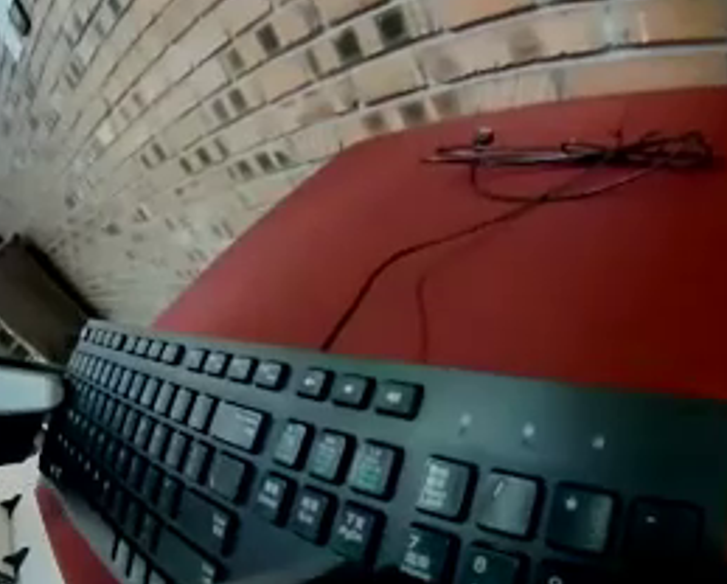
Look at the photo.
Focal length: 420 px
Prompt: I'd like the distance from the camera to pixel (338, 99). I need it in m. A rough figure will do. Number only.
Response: 0.67

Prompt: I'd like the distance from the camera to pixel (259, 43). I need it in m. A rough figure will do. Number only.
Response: 0.68

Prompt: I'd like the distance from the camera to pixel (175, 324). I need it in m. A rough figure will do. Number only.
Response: 0.46

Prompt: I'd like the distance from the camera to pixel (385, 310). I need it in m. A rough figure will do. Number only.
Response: 0.27

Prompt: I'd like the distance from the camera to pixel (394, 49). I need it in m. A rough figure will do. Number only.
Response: 0.55

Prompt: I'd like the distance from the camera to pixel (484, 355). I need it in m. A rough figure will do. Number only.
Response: 0.20

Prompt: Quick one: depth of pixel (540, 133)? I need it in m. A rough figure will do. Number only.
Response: 0.39

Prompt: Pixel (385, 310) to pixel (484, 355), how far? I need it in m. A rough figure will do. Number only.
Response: 0.09

